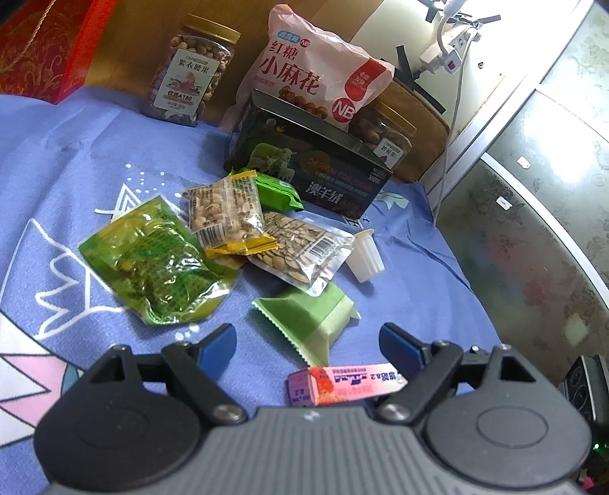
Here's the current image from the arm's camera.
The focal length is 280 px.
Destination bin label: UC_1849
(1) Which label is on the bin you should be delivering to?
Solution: UC_1849
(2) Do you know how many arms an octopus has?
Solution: Eight
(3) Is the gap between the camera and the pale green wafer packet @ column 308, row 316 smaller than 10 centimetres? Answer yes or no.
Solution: no
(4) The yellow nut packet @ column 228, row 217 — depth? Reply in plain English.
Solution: The yellow nut packet @ column 228, row 217 sits 20.0 centimetres from the camera.
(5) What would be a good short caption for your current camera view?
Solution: Gripper facing assorted snacks on a blue tablecloth
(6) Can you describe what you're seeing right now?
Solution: I see packaged snacks scattered on a blue patterned cloth, with jars, a dark box and a large pink and white bag behind them and black gripper fingers in front.
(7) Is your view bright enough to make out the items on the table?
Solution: Yes, it's well lit
